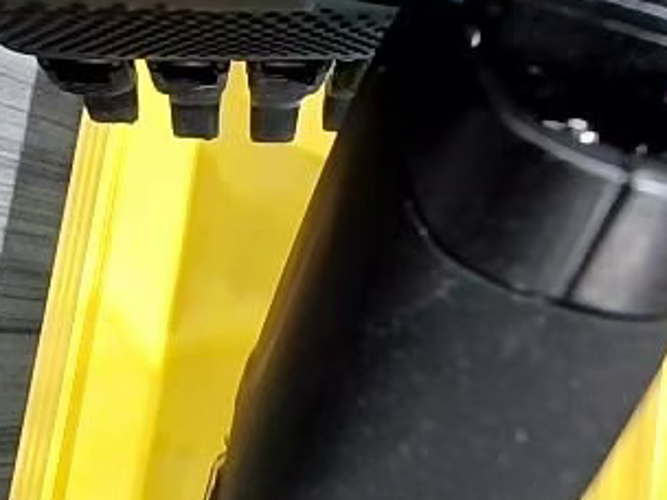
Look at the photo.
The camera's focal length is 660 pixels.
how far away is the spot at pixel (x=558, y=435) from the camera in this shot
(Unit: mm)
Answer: 84 mm
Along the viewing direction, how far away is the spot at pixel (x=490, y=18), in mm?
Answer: 66 mm
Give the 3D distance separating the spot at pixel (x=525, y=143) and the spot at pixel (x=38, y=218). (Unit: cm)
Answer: 67.3 cm
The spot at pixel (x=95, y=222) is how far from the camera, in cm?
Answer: 50.8 cm
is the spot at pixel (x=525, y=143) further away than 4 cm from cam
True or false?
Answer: True
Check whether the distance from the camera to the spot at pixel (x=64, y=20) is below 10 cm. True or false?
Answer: True
